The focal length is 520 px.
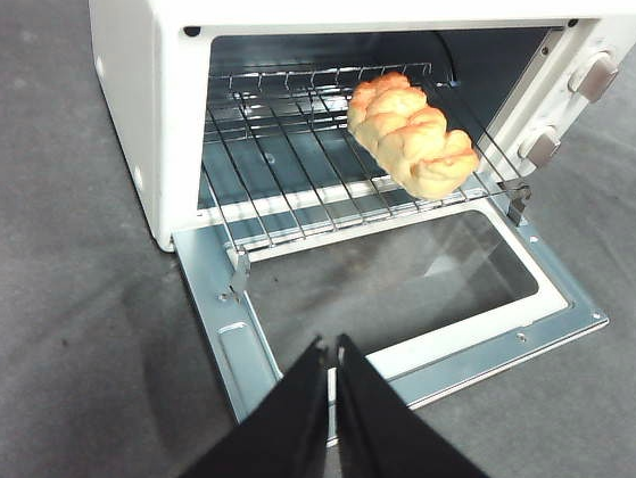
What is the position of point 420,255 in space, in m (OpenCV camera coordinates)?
(0.089, 0.014, 0.448)

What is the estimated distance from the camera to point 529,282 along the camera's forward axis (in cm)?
46.0

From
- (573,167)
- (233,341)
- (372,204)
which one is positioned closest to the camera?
(233,341)

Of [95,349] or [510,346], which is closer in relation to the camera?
[95,349]

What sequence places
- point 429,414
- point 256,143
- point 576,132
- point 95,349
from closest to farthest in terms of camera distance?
point 95,349 < point 429,414 < point 256,143 < point 576,132

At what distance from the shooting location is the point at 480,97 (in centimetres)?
44.4

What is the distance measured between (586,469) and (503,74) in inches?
11.93

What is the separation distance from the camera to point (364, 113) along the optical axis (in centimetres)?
38.2

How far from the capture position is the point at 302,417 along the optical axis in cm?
8.3

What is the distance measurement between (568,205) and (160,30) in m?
0.462

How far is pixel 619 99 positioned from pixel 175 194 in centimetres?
67.3

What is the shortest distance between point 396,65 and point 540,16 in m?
0.201

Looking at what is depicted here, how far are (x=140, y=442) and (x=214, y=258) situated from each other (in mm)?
116

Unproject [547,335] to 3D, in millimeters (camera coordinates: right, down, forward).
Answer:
(167, 70, 375)

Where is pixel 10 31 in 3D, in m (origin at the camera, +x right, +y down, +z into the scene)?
(-0.294, -0.199, 0.500)

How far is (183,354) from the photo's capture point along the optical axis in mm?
345

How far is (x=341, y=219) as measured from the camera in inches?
16.11

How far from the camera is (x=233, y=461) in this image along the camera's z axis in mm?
73

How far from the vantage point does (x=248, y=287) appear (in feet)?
1.276

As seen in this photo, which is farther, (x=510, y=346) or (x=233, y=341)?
(x=510, y=346)

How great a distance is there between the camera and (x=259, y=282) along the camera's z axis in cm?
39.3

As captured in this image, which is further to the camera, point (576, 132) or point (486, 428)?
point (576, 132)

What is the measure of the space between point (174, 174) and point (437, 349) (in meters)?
0.203
